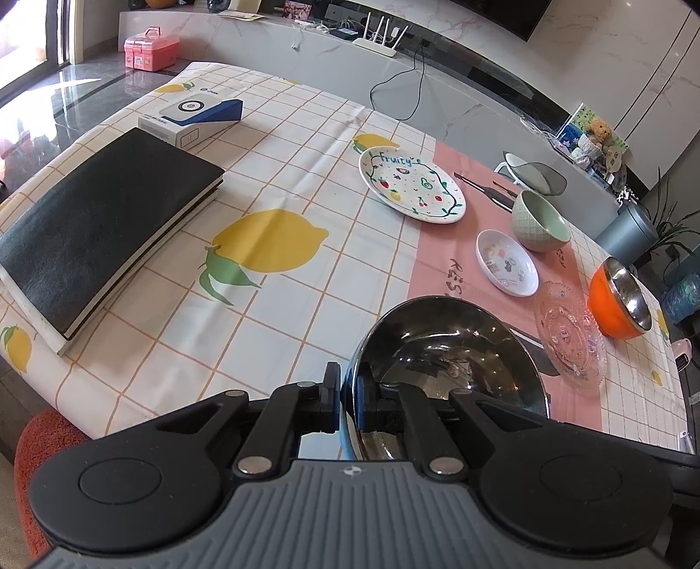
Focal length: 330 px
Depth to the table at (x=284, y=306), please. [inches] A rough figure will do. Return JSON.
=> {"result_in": 10}
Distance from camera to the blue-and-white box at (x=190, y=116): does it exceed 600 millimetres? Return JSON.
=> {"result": false}
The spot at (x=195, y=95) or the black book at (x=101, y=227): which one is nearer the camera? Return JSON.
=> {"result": "black book at (x=101, y=227)"}
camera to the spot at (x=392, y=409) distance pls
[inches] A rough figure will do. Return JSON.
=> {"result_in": 4}
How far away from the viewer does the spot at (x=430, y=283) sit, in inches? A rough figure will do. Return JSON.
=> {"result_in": 12}
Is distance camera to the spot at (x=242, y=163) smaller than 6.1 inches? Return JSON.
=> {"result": false}
